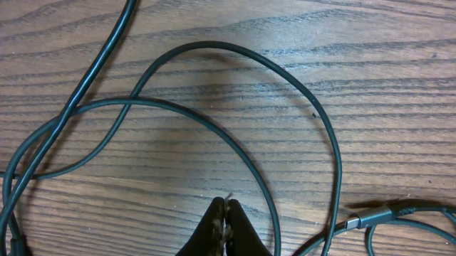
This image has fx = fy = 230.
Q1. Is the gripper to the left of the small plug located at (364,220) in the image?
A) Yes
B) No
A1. A)

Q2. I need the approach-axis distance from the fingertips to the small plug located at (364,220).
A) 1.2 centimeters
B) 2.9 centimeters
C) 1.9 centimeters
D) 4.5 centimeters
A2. B)

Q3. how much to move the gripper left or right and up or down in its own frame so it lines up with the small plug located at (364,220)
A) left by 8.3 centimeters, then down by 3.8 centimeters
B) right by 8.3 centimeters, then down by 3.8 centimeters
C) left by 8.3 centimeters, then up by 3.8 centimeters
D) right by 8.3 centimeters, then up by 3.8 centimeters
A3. B)

